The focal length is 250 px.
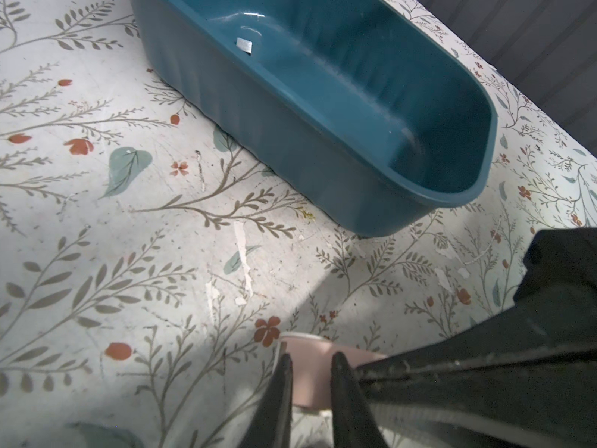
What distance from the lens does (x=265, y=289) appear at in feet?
0.453

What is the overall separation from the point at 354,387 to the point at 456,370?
0.032 meters

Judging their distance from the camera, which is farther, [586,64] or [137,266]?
[586,64]

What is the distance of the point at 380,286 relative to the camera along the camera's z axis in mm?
160

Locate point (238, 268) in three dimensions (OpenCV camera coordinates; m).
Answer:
(-0.032, 0.023, 0.139)

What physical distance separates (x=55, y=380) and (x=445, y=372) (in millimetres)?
141

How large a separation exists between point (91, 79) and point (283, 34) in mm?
164

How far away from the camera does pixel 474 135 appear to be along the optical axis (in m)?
0.176

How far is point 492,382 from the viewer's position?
68 mm

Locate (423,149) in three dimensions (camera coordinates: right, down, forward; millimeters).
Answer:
(117, -65, 228)

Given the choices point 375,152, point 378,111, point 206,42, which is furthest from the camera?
point 378,111

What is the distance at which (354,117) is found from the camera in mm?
226

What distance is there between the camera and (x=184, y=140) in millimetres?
165

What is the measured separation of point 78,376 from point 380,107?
0.268 metres

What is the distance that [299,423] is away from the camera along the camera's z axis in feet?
0.380

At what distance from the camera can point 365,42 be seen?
0.219m
